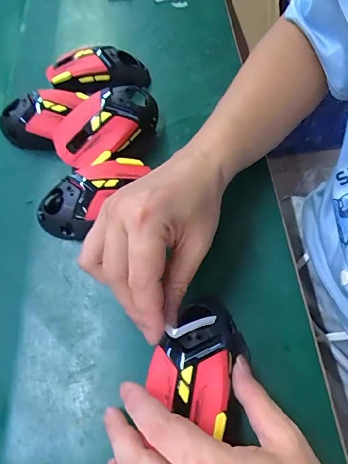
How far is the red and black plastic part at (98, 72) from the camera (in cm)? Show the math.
Edge pixels: (45, 74), (143, 64)
Real size ≈ 12.2 cm
Size in pixels = sqrt((143 - 45)^2 + (74 - 64)^2) = 99 px
Focal length ≈ 350 px
Depth = focal length * real size / size in pixels = 350 * 12.2 / 99 = 43.1 cm
